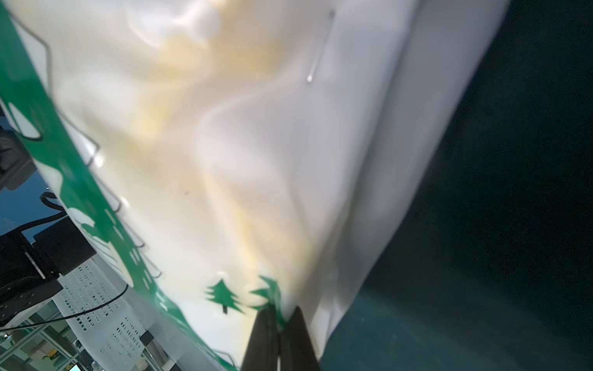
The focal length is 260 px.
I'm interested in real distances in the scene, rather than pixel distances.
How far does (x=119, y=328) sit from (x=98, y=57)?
76.1cm

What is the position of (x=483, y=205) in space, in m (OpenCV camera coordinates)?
(0.041, 0.004, 0.064)

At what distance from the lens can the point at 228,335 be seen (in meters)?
0.125

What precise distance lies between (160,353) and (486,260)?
0.896 m

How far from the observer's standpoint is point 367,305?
101mm

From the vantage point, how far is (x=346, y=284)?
0.100 meters

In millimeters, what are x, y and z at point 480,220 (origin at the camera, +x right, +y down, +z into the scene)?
(42, 7, 66)

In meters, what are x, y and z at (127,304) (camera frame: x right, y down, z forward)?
(-0.433, 0.284, 0.621)

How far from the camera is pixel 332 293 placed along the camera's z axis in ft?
0.339

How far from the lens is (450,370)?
3.73 inches

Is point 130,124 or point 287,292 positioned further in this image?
point 287,292

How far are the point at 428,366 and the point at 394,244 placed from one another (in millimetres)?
50

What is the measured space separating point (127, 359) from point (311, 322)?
2.554 ft

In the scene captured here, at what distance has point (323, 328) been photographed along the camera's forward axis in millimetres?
113

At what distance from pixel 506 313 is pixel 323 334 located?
6.7 centimetres

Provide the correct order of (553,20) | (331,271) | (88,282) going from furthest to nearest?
(88,282) → (331,271) → (553,20)

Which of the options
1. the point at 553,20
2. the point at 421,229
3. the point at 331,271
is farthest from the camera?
the point at 331,271

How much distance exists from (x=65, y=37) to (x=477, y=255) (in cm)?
11.1

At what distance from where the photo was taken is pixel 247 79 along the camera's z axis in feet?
0.172

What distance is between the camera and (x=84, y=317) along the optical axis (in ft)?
1.770

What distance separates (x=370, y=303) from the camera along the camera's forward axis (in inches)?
3.93

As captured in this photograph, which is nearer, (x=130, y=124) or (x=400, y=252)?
(x=130, y=124)

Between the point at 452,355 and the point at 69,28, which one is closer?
the point at 69,28
